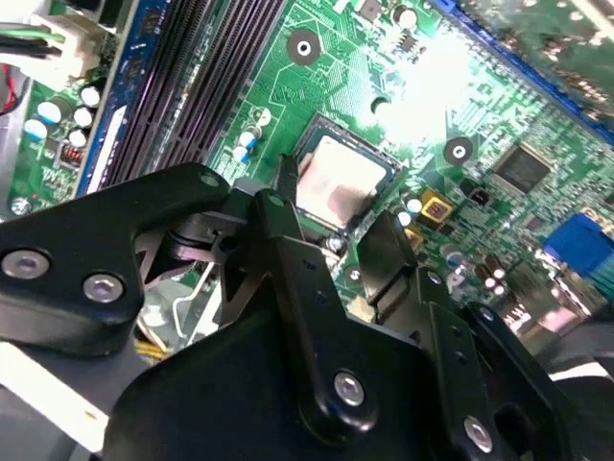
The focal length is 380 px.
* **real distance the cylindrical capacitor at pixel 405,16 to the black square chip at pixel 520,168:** 3.1 inches
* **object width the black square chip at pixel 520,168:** 0.6 inches
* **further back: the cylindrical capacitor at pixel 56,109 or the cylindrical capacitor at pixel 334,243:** the cylindrical capacitor at pixel 334,243
